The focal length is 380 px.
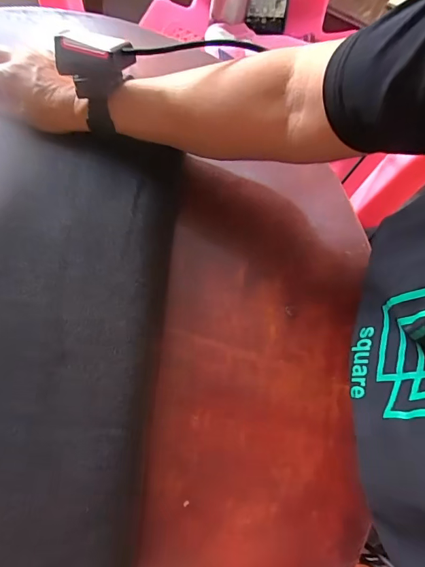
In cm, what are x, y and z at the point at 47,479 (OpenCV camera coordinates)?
(-13.3, 15.8, 27.9)

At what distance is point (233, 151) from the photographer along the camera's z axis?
1.193 feet

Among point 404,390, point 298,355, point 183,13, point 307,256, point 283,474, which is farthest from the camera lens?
point 183,13

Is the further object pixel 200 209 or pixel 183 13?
pixel 183 13

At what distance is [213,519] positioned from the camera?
0.979ft

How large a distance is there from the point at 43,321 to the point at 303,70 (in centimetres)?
28.8

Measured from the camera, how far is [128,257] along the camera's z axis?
353 mm

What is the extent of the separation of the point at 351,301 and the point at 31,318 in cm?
29.9

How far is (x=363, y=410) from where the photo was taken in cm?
29.6

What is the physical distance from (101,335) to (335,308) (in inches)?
8.70

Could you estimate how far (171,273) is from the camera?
0.36 m

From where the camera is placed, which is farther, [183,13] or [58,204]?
[183,13]

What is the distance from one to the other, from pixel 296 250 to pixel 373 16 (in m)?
0.66

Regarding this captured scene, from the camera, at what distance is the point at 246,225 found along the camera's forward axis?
1.338ft

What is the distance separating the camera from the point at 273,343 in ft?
1.18

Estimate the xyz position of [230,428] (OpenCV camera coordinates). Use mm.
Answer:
(15, 130, 325)

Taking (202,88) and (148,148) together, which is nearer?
(202,88)

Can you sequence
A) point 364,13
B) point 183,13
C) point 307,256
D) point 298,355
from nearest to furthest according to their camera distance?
1. point 298,355
2. point 307,256
3. point 183,13
4. point 364,13

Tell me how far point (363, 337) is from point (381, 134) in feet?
0.49

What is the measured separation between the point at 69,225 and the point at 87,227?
0.02m

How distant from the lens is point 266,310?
373 mm

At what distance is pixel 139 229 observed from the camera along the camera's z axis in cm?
36.5

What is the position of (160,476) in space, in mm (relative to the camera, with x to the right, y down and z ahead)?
(-44, 164, 300)
